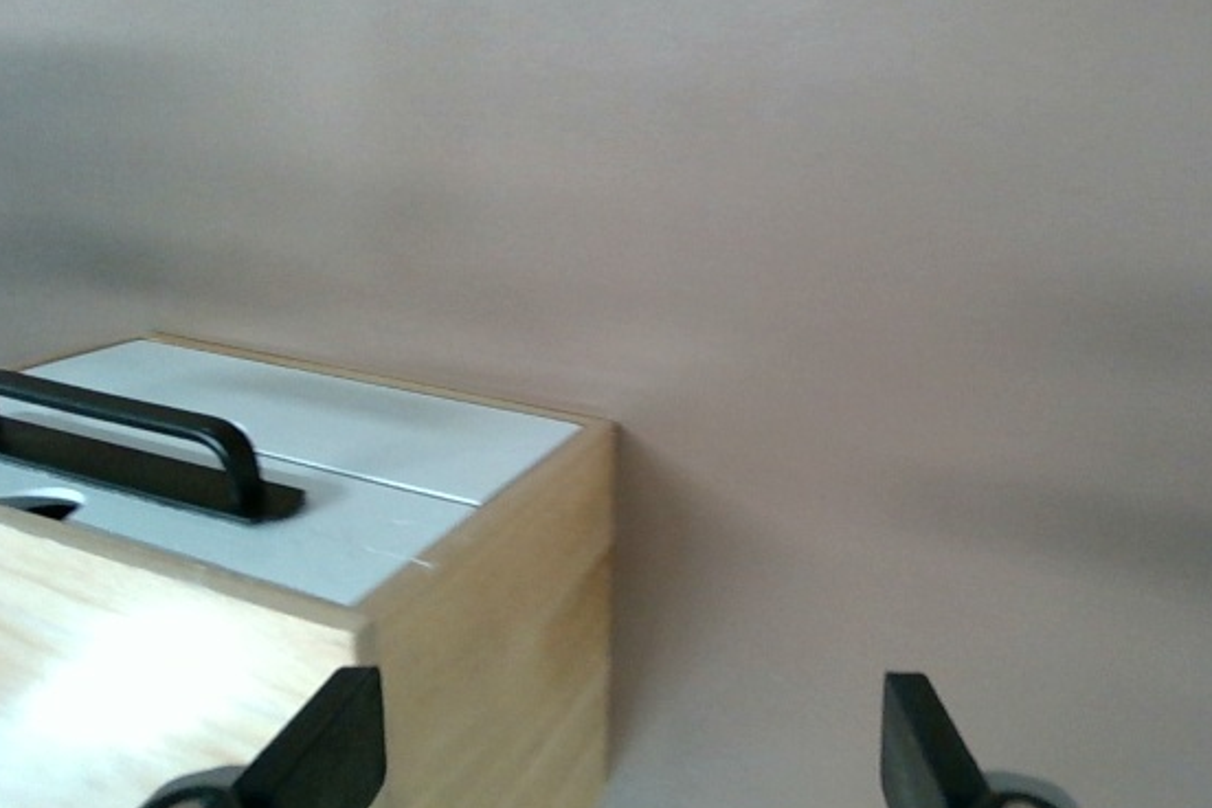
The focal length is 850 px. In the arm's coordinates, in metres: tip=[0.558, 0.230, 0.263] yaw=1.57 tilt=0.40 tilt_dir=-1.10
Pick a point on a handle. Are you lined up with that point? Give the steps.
Handle: pixel (148, 475)
Where the gripper would land: (862, 356)
Error right in the picture: about -0.272 m
Error up in the picture: about -0.035 m
Picture right, in the arm's axes = (cos(yaw), sin(yaw)) = (cos(1.57), sin(1.57)) = (0.001, 1.000)
Picture up, in the arm's axes = (-sin(yaw), cos(yaw)) = (-1.000, 0.001)
Move = error right * picture right + error up * picture up = -0.272 * (0.001, 1.000) + (-0.035) * (-1.000, 0.001) = (0.035, -0.272) m
Goal = tip + move = (0.558, 0.230) + (0.035, -0.272) = (0.593, -0.042) m
Length of the move = sqrt(0.035^2 + (-0.272)^2) = 0.274 m
Lined up (within 0.02 m)? 0.274 >= 0.02, so no
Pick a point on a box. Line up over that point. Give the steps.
Box: pixel (161, 635)
Where the gripper would land: (862, 356)
Error right in the picture: about -0.214 m
Error up in the picture: about -0.069 m
Picture right, in the arm's axes = (cos(yaw), sin(yaw)) = (cos(1.57), sin(1.57)) = (0.001, 1.000)
Picture up, in the arm's axes = (-sin(yaw), cos(yaw)) = (-1.000, 0.001)
Move = error right * picture right + error up * picture up = -0.214 * (0.001, 1.000) + (-0.069) * (-1.000, 0.001) = (0.069, -0.214) m
Goal = tip + move = (0.558, 0.230) + (0.069, -0.214) = (0.627, 0.016) m
Length of the move = sqrt(0.069^2 + (-0.214)^2) = 0.225 m
Lined up before the move (within 0.02 m)? 0.225 >= 0.02, so no
